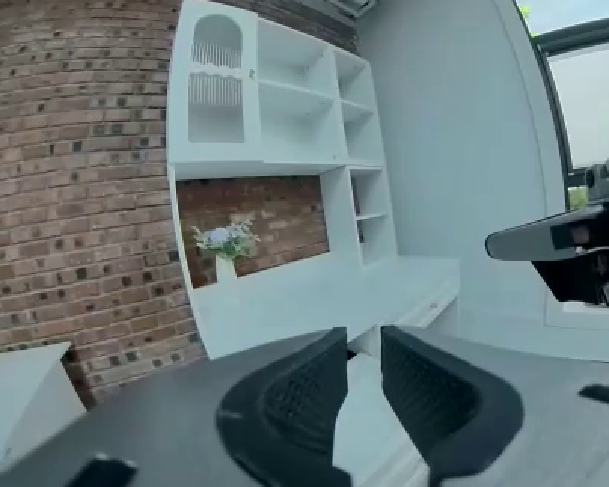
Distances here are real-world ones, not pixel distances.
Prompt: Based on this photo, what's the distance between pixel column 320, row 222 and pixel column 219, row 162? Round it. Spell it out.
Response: seventy-two centimetres

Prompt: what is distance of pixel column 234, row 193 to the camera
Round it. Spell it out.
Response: one hundred six centimetres

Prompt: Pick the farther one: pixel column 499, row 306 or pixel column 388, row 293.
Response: pixel column 499, row 306

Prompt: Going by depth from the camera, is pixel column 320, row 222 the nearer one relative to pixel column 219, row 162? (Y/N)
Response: N

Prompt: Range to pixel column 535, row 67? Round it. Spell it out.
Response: fifty-four centimetres

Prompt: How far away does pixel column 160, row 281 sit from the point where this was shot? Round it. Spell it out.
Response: ninety-three centimetres

